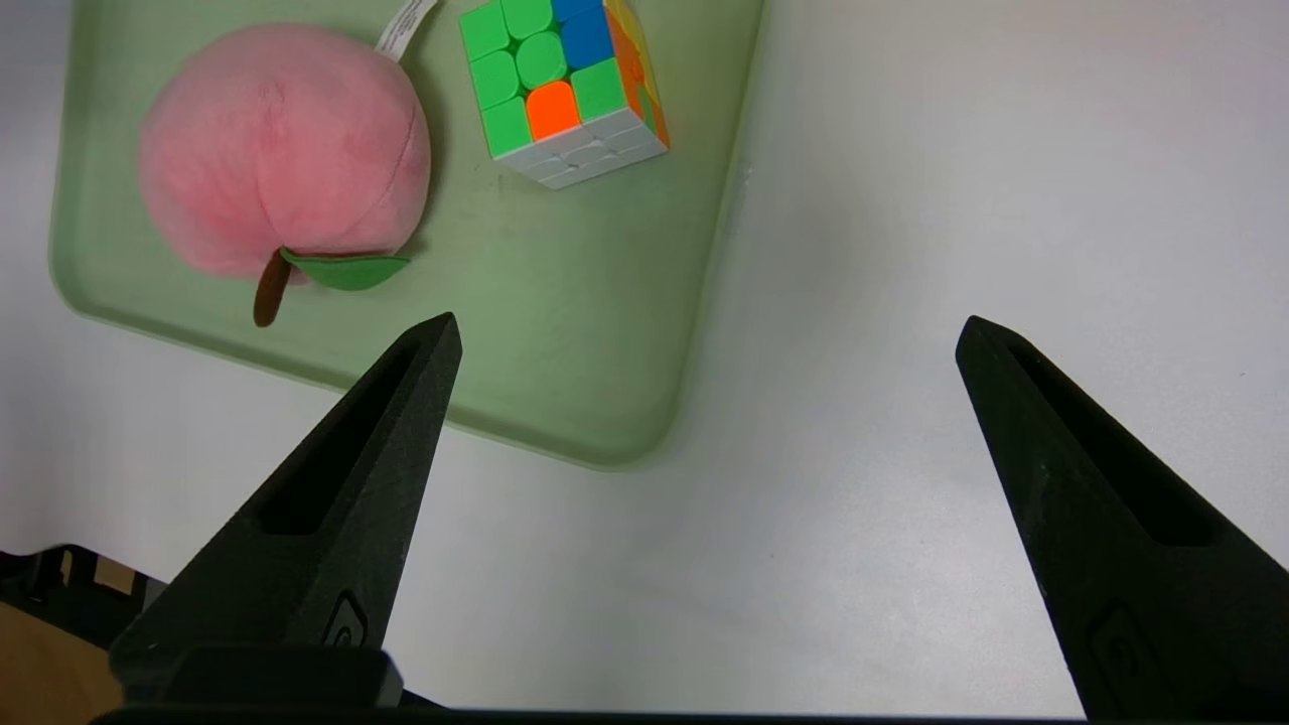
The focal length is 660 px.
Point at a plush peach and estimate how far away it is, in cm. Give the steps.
Location: (284, 134)
Edge pixels: (139, 172), (425, 121)
Apparent size = sqrt((425 - 139)^2 + (172 - 121)^2) = 291 px
Physical size ≈ 11.0 cm
Distance = focal length * physical size / apparent size = 660 * 11.0 / 291 = 24.9 cm
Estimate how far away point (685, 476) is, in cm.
28.1
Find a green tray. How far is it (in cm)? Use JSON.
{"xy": [566, 270], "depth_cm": 29.2}
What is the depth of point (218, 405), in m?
0.355
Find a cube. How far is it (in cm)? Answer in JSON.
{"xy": [557, 53], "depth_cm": 22.8}
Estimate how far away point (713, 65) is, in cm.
27.1
